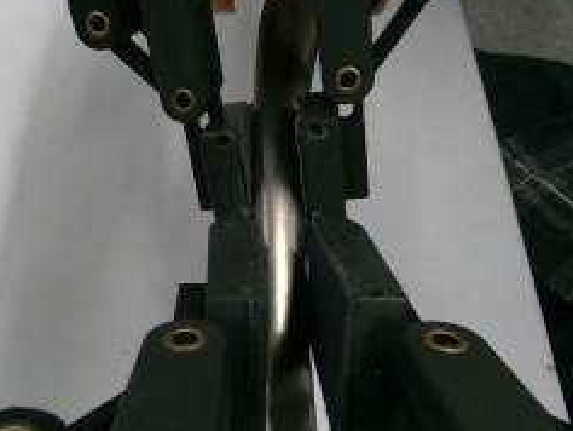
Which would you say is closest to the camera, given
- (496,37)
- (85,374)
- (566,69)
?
(85,374)

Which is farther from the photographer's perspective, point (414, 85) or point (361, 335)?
point (414, 85)

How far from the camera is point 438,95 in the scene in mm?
206

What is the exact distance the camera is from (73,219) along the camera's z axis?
0.594ft

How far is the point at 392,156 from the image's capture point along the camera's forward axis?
0.632 feet

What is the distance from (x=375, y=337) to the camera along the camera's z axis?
72 millimetres

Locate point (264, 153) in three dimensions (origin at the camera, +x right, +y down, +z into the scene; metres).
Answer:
(-0.005, -0.013, 0.111)

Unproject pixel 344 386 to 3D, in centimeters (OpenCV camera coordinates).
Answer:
(0.8, 2.4, 7.4)

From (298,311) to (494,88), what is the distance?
22.8 cm

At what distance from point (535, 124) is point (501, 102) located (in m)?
0.020

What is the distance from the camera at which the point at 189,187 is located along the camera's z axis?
0.187 meters

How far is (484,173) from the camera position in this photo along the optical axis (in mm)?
189

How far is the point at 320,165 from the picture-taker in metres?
0.096

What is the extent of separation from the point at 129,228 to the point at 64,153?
0.145 feet

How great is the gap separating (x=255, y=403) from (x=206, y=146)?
0.159ft

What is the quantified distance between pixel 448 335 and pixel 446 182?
0.128m

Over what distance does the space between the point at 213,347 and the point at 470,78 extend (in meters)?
0.178

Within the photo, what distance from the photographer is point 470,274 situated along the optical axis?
6.76 inches

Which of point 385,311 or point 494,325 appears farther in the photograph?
point 494,325

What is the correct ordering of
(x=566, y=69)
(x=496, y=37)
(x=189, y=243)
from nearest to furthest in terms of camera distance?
(x=189, y=243)
(x=566, y=69)
(x=496, y=37)

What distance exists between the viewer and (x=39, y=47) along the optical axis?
0.721ft

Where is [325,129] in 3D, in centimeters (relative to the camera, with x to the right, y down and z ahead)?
(0.7, -1.5, 9.4)
